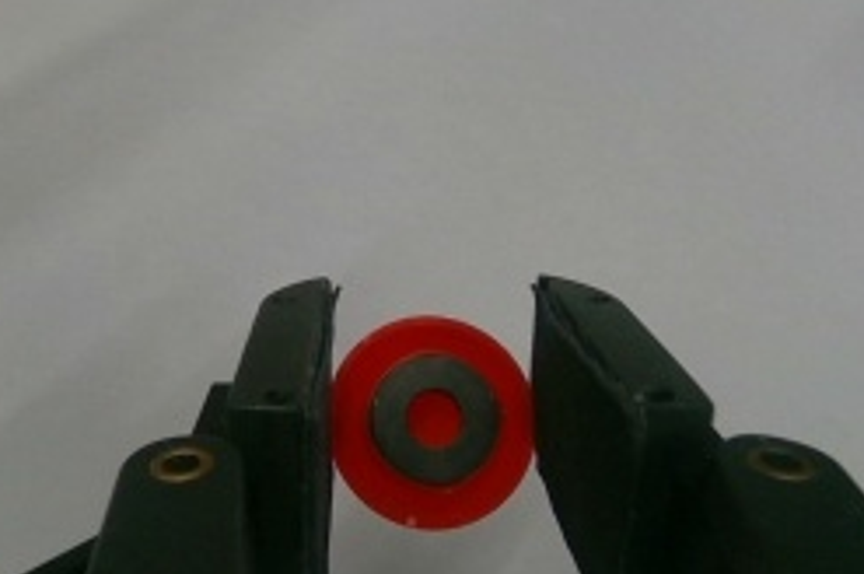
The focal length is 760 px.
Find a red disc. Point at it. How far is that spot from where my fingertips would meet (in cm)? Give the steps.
Where the fingertips would meet: pixel (418, 348), depth ≈ 11.4 cm
Red disc: pixel (411, 502), depth ≈ 8.8 cm
Ahead = object depth - fingertip depth = 8.8 - 11.4 = -2.6 cm
Right of the fingertips ≈ -0.3 cm
Down from the fingertips ≈ 1.6 cm
Total distance = √(ahead² + right² + down²) = √((-2.6)² + (-0.3)² + 1.6²) = 3.1 cm
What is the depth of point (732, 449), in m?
0.07
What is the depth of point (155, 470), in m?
0.07
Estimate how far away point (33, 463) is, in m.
0.14
